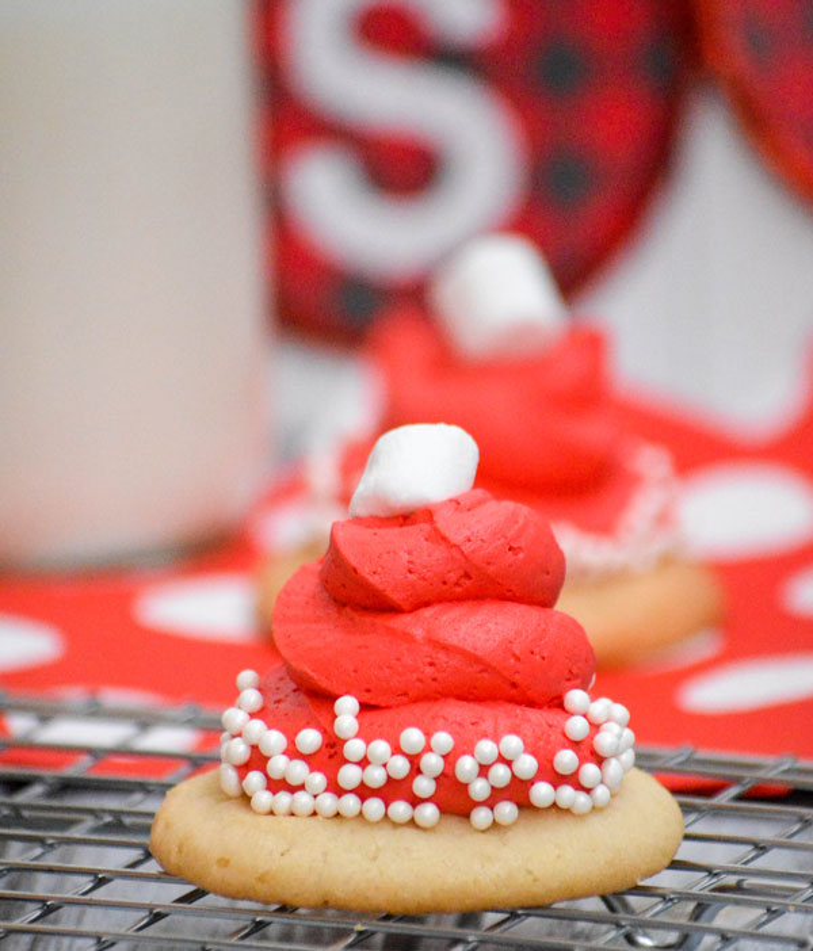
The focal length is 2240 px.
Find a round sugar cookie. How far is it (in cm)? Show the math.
Location: (415, 851)
Edge pixels: (155, 851), (675, 851)
Span in pixels = 675 - 155 = 520 px
Real span ≈ 5.4 cm
Depth = focal length * real span / span in pixels = 2240 * 5.4 / 520 = 23.3 cm
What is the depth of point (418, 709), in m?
0.242
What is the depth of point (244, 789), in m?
0.243
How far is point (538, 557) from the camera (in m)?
0.247
